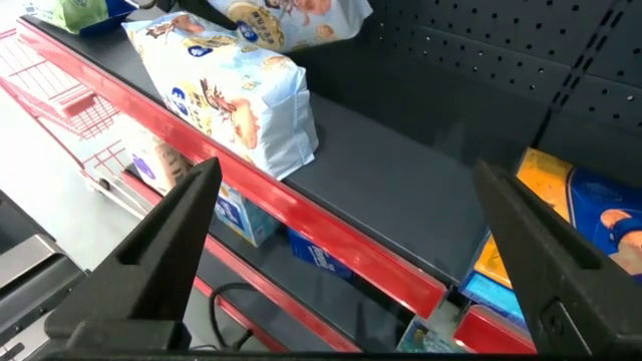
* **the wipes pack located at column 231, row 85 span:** 24.8 cm
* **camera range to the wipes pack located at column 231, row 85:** 28.5 cm
